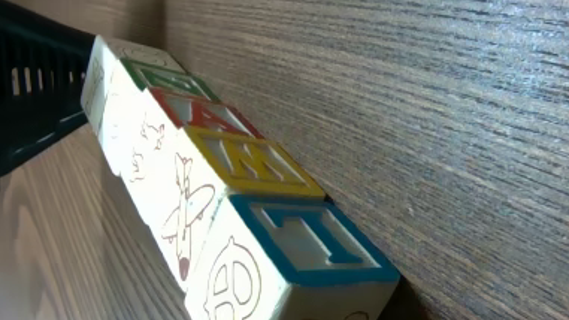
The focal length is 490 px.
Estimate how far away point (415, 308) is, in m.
0.099
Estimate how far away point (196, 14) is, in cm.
18.7
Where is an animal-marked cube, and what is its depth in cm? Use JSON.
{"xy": [294, 280], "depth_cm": 8.4}
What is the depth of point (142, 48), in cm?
18.8
